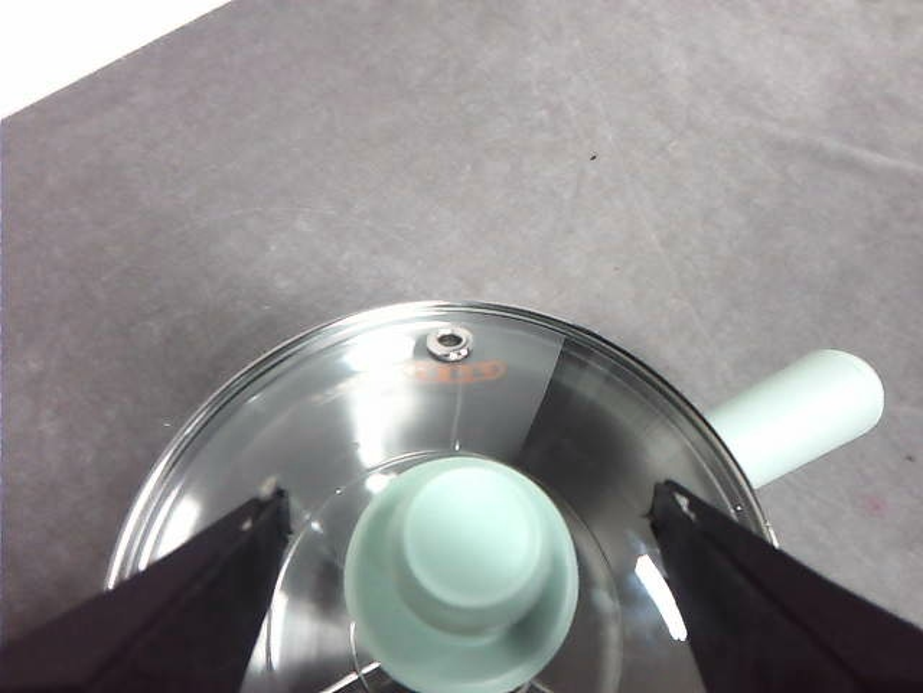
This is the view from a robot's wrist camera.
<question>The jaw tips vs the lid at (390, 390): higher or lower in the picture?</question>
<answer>In the picture, the jaw tips appear lower than the lid at (390, 390).</answer>
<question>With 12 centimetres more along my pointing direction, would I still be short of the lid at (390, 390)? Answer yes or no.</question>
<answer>No.</answer>
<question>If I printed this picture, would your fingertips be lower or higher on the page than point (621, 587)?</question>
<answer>The fingertips are higher in the picture.</answer>
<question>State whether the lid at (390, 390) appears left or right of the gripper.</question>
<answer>That's left.</answer>
